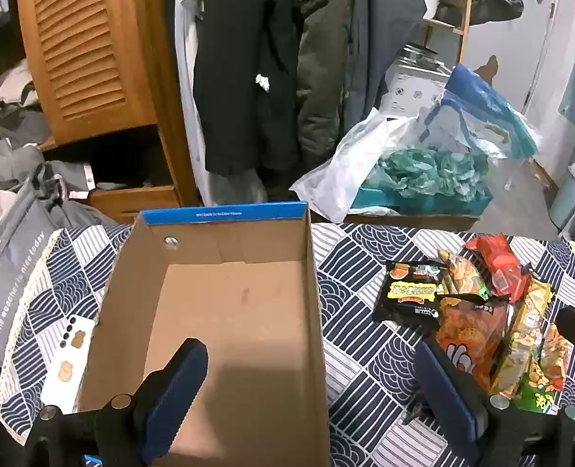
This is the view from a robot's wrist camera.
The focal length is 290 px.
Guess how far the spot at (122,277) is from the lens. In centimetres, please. 30.1cm
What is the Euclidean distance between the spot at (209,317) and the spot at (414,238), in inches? 13.0in
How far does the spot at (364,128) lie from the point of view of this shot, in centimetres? 53.5cm
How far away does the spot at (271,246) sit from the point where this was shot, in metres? 0.397m
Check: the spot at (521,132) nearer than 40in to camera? Yes
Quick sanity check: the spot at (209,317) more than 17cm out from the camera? Yes
